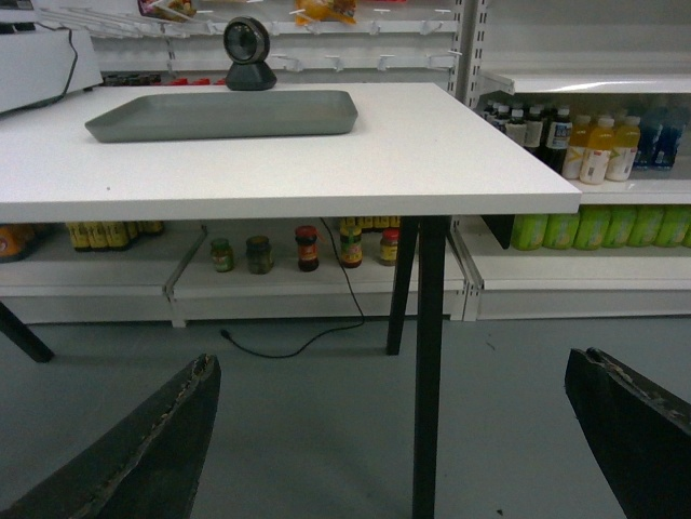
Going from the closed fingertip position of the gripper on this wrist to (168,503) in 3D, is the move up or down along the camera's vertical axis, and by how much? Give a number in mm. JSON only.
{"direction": "down", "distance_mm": 21}

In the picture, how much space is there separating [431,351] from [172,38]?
4.133 ft

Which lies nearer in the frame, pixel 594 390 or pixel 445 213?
pixel 594 390

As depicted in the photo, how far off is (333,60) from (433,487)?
1.228m

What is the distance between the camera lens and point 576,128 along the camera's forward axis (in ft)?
4.169

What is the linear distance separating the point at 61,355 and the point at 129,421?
148.2cm

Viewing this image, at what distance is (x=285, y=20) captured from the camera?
1.308 metres

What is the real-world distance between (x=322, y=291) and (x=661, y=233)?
117.3cm

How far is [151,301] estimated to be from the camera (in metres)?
1.329

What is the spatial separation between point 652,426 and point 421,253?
0.556 m

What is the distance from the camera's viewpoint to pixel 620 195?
1231 millimetres

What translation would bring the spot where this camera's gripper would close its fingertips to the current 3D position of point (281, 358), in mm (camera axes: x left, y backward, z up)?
(220, -1165, -251)

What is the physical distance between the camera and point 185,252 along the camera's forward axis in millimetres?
1486

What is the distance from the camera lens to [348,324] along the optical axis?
140.5 cm

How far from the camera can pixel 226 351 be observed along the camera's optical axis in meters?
1.291

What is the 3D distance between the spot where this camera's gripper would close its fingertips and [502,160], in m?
0.466

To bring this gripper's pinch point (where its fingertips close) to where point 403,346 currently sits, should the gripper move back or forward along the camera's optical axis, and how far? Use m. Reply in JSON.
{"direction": "forward", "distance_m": 1.206}

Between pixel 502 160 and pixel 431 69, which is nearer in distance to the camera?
pixel 502 160

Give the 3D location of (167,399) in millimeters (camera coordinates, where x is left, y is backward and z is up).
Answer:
(35, -80, -25)

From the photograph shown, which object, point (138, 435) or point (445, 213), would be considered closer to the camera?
point (138, 435)

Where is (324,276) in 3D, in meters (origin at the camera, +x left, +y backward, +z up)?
(0.089, -1.345, -0.034)

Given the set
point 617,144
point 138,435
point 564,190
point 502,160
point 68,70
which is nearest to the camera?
point 138,435

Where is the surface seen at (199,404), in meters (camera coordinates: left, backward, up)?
(0.031, -0.087, -0.028)

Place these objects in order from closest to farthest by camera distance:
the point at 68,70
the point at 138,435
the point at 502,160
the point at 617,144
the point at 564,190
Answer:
the point at 138,435, the point at 564,190, the point at 502,160, the point at 68,70, the point at 617,144

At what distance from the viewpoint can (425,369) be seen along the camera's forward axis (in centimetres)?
71.2

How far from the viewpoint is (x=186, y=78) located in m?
1.386

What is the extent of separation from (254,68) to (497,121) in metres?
0.753
